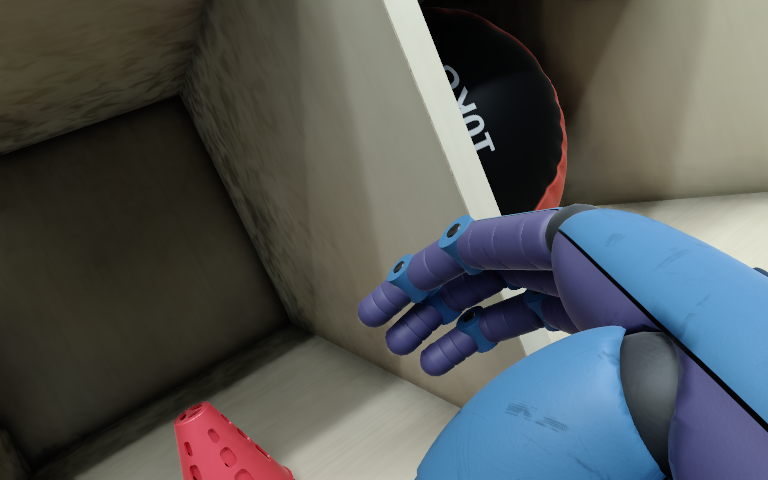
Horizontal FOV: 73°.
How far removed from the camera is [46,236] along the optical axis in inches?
26.69

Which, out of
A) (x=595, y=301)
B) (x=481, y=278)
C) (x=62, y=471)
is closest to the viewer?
(x=595, y=301)

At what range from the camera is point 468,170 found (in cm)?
26.4

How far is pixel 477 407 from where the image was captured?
0.09m

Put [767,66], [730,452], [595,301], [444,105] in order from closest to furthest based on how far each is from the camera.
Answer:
[730,452] → [595,301] → [444,105] → [767,66]

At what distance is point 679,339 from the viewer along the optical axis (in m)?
0.08

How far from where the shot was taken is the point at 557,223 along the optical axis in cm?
13.3

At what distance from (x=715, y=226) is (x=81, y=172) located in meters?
0.75

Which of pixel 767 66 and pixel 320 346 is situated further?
pixel 320 346

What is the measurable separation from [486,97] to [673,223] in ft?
0.81

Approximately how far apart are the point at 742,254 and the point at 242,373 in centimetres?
56.4

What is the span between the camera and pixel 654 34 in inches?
21.84

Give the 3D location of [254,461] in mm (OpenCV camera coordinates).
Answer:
(-88, 151, 357)

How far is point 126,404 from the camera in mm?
717

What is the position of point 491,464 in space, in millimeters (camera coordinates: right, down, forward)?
(17, 36, 84)

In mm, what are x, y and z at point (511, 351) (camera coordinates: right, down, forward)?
(71, 62, 291)

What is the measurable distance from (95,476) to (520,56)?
0.63 m

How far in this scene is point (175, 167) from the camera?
74.5cm

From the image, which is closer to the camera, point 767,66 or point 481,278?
point 481,278

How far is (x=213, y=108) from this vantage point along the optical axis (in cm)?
61.6

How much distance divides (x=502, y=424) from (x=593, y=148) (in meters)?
0.67

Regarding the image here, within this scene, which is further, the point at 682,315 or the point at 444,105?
the point at 444,105

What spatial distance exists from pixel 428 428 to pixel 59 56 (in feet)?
1.40
